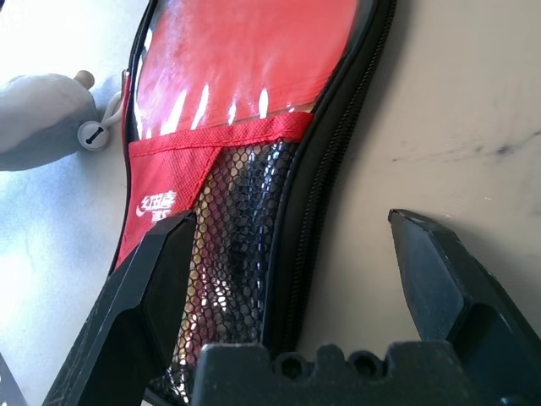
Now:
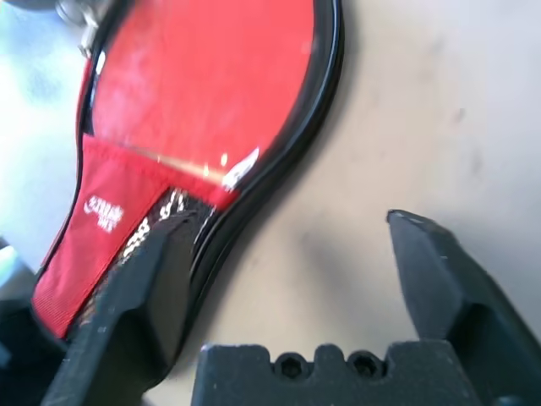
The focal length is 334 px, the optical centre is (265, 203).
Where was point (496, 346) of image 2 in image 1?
on the gripper
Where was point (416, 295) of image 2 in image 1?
on the gripper
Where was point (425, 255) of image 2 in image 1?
on the gripper
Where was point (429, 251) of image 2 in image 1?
on the gripper
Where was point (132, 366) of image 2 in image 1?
on the gripper
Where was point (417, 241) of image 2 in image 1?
on the gripper
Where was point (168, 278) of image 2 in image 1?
on the gripper
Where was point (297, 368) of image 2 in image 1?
on the gripper
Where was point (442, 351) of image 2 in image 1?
on the gripper
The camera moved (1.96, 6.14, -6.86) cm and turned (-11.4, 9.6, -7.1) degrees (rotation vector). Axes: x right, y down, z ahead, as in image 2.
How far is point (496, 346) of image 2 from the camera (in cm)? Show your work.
In image 1: it moves with the camera, so can't triangulate
Estimated depth ≈ 7.2 cm
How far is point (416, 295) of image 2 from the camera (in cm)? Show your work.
In image 1: it moves with the camera, so can't triangulate
Estimated depth ≈ 10.0 cm
